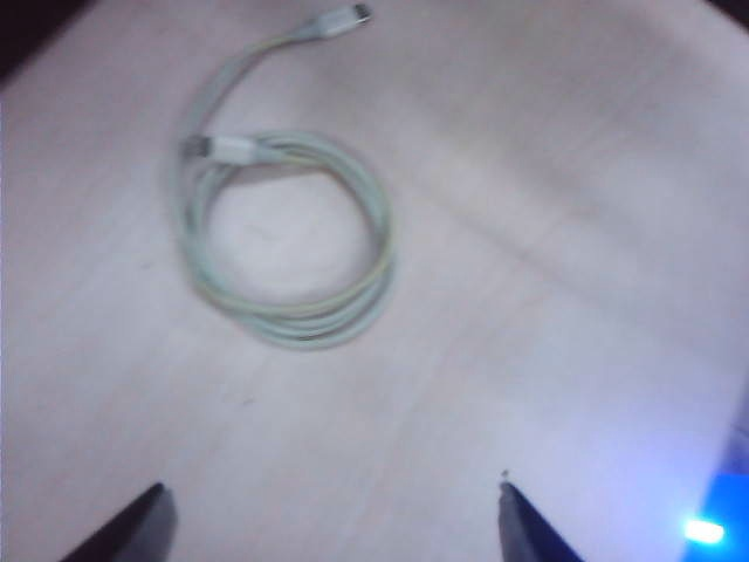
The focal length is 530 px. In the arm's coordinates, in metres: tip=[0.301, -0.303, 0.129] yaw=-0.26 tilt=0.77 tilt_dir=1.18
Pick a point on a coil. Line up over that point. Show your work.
Coil: at (297, 334)
Where the gripper would land: (321, 458)
Gap right in the picture ≈ -0.011 m
Gap up in the picture ≈ 0.044 m
Picture right, in the arm's axes = (cos(yaw), sin(yaw)) = (cos(-0.26), sin(-0.26)) = (0.966, -0.257)
Picture up, in the arm's axes = (-sin(yaw), cos(yaw)) = (0.257, 0.966)
Move = gap right × picture right + gap up × picture up = -0.011 × (0.966, -0.257) + 0.044 × (0.257, 0.966) = (0.001, 0.045) m
New position = tip + move = (0.301, -0.303) + (0.001, 0.045) = (0.302, -0.258) m
Length of the move = √(0.001² + 0.045²) = 0.045 m
Lined up already (within 0.02 m)? 0.045 ≥ 0.02, so no
